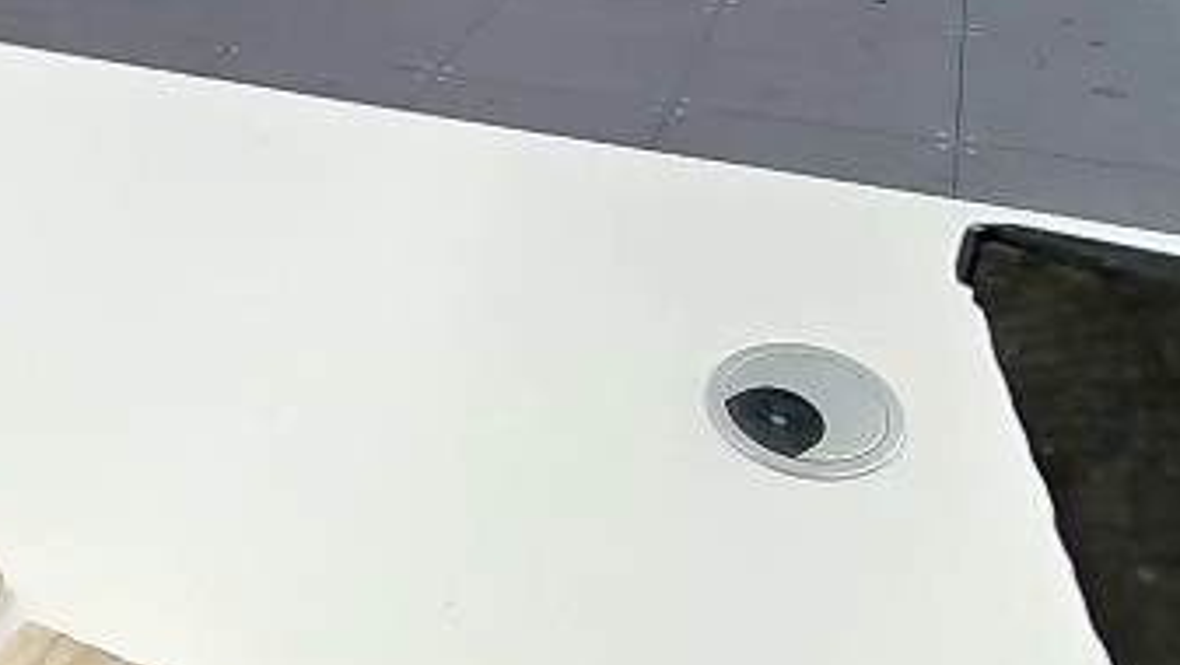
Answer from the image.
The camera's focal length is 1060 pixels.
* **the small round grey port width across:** 2.2 in
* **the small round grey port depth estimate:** 13.1 in
